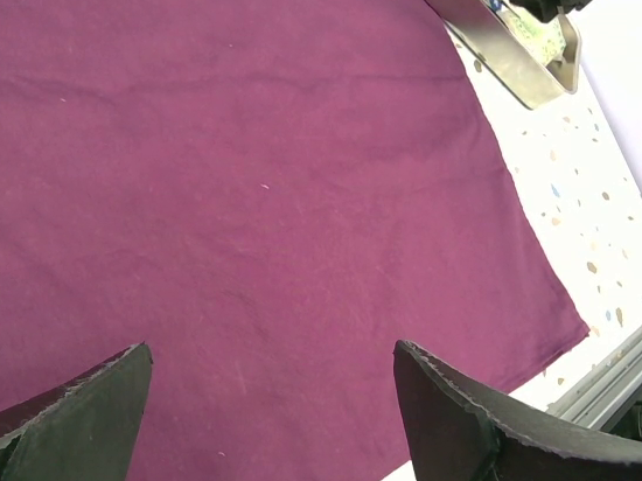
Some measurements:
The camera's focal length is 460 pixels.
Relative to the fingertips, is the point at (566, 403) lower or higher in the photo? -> lower
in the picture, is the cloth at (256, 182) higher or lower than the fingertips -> higher
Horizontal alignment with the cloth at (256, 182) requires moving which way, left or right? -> left
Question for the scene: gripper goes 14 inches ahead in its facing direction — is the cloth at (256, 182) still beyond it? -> no
